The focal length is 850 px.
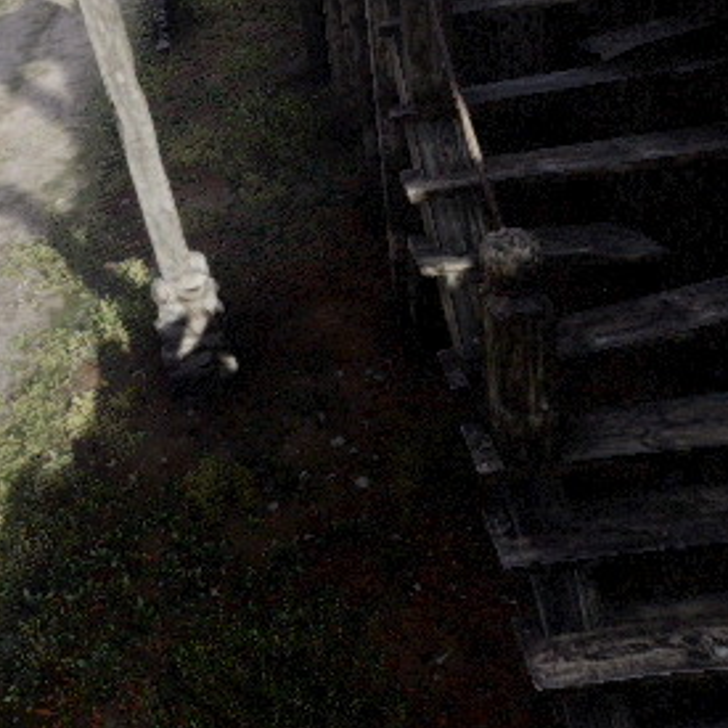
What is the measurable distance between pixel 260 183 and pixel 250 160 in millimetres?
941

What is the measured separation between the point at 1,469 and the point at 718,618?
6150mm

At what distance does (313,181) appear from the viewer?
11.5 m

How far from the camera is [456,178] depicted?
5322 millimetres

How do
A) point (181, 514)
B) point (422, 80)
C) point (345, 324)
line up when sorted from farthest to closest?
point (345, 324) > point (181, 514) > point (422, 80)

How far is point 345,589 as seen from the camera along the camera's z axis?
22.5ft

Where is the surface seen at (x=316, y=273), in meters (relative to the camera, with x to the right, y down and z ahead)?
(-0.59, -1.10, 9.98)

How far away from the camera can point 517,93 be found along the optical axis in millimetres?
5442

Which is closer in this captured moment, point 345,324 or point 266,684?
point 266,684

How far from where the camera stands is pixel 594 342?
514cm

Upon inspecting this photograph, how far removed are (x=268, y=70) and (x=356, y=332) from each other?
7.67 meters

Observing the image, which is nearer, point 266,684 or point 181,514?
point 266,684

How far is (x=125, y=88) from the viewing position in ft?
22.3

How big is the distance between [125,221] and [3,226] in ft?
6.17

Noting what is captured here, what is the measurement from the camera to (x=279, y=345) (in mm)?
9100

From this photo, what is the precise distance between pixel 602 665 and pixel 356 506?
3019 millimetres

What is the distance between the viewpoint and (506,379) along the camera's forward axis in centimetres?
440

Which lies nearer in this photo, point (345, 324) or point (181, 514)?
point (181, 514)

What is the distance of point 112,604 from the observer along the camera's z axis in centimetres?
683

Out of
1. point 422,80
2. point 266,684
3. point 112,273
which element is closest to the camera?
point 422,80

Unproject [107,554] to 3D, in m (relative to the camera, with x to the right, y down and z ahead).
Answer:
(-2.18, 1.54, 7.26)

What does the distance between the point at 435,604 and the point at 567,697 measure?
2.10 m

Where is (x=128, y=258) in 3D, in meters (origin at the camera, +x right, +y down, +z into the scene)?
(-3.10, -1.40, 10.71)
